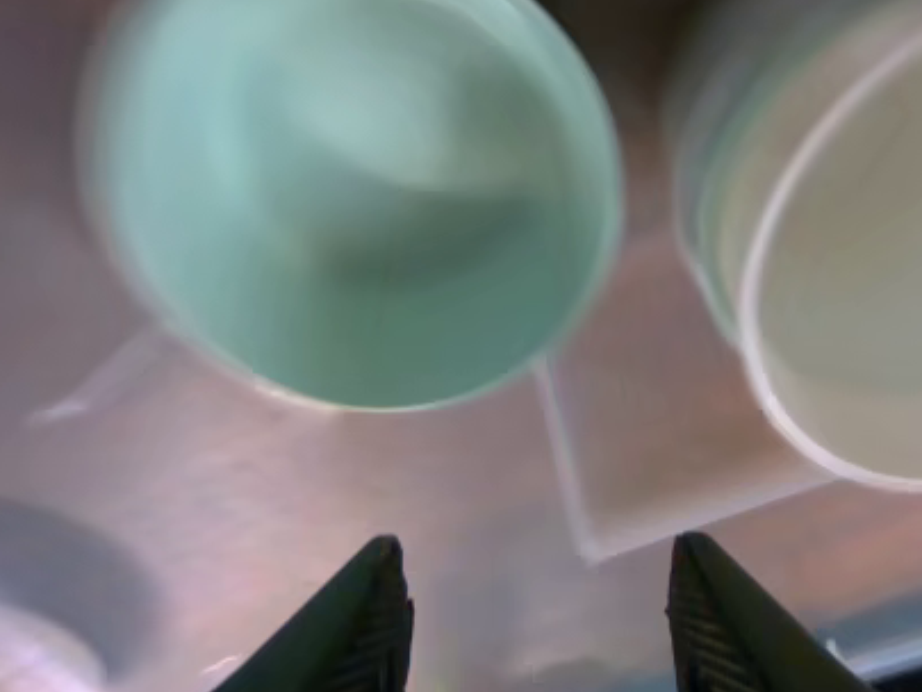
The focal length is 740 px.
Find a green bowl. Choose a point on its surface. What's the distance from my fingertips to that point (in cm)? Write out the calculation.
Where the fingertips would meet: at (539, 573), depth ≈ 9.5 cm
Green bowl: at (349, 149), depth ≈ 22.4 cm
Forward = object depth - fingertip depth = 22.4 - 9.5 = 12.9 cm
Right of the fingertips ≈ -5.9 cm
Down from the fingertips ≈ -8.3 cm
Straight-line distance = √(forward² + right² + down²) = √(12.9² + (-5.9)² + (-8.3)²) = 16.4 cm
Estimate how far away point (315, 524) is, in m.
0.300
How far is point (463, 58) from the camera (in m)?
0.212
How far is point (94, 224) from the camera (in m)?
0.233
